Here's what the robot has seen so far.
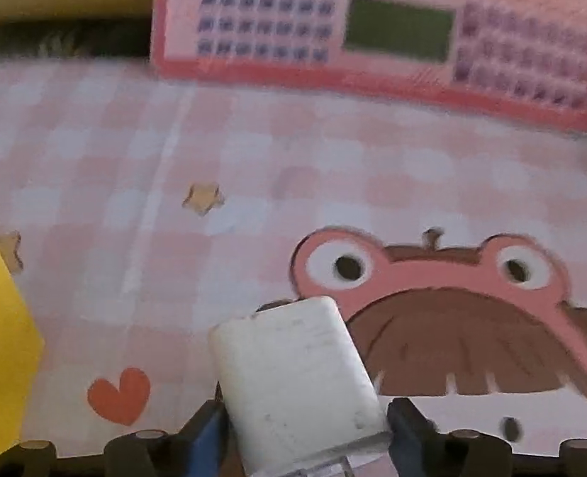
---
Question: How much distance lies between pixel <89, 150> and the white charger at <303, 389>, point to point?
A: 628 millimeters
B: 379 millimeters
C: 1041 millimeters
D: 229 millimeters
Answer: D

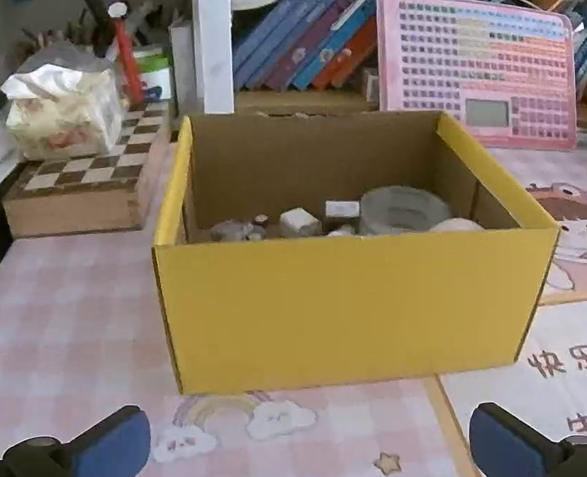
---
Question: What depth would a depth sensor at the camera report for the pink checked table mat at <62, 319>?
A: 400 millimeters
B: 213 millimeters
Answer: A

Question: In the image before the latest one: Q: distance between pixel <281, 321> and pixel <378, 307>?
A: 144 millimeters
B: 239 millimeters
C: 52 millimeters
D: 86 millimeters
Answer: D

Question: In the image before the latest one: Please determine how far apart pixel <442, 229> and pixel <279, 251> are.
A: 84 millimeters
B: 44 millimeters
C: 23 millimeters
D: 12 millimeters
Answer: A

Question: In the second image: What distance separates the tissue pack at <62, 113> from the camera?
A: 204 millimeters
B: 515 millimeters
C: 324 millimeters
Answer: B

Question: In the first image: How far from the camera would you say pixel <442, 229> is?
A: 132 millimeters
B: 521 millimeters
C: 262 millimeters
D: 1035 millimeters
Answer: C

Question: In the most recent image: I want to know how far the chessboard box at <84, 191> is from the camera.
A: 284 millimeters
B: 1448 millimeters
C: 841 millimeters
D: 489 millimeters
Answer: D

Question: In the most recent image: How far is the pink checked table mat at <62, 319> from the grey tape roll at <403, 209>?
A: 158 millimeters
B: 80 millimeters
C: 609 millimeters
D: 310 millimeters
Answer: D

